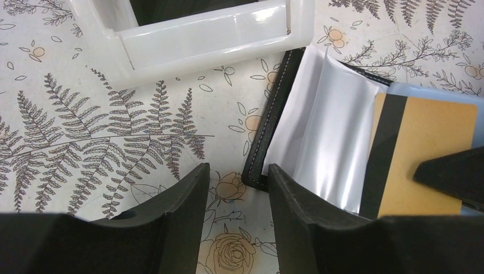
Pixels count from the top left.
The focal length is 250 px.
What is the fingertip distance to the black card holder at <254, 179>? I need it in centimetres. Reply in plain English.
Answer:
The gap between the jaw tips and the black card holder at <254, 179> is about 1.1 cm.
